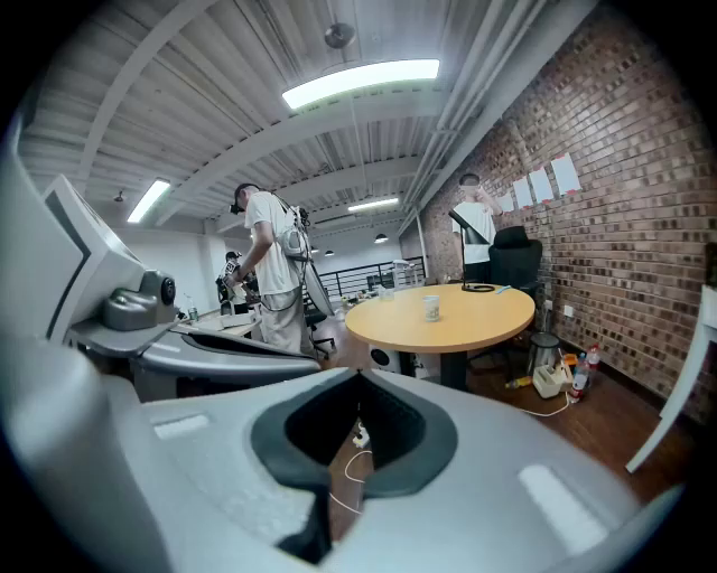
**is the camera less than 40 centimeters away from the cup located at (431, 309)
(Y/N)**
N

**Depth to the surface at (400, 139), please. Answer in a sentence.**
Measured from the camera, the surface at (400, 139) is 238 centimeters away.

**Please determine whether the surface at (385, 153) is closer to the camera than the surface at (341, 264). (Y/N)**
Y

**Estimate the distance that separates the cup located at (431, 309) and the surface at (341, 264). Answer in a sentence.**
A string stretched from the cup located at (431, 309) to the surface at (341, 264) would measure 477 centimeters.

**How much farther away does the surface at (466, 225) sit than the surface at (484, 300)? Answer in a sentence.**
The depth gap between the surface at (484, 300) and the farther surface at (466, 225) is 18 centimeters.

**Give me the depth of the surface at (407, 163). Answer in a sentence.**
The z-distance from the camera to the surface at (407, 163) is 299 centimeters.

